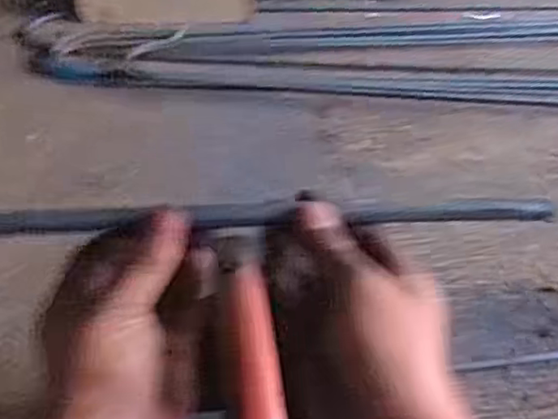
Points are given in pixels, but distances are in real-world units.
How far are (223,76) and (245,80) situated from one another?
0.07 m

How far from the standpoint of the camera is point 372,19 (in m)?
2.13

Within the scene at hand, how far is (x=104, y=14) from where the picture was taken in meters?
1.96

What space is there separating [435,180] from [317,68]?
0.80 metres

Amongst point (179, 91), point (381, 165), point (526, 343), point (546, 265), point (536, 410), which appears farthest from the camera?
point (179, 91)

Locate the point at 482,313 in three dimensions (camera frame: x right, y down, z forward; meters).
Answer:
(0.340, 0.174, 1.041)

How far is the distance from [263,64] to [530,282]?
3.853ft

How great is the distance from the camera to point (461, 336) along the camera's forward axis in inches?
40.31

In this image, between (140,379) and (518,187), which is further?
(518,187)

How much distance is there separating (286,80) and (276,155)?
249 mm

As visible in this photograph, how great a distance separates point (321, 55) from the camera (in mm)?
1978

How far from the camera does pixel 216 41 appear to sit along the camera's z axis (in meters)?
1.94

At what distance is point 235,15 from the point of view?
2.08 meters

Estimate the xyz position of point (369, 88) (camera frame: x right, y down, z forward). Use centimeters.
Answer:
(28.9, -38.7, 199.9)

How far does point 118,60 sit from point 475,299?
4.325ft

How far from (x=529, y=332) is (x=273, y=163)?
120.0cm

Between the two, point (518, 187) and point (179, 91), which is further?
point (179, 91)

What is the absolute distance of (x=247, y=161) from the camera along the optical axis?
2108mm

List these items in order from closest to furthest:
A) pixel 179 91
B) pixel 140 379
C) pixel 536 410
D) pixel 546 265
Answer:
pixel 140 379
pixel 536 410
pixel 546 265
pixel 179 91

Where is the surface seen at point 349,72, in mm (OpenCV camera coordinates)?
(224, -436, 1997)

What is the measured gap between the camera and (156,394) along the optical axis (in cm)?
28.0

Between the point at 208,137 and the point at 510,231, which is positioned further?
the point at 208,137

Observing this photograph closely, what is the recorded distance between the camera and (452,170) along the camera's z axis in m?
1.32
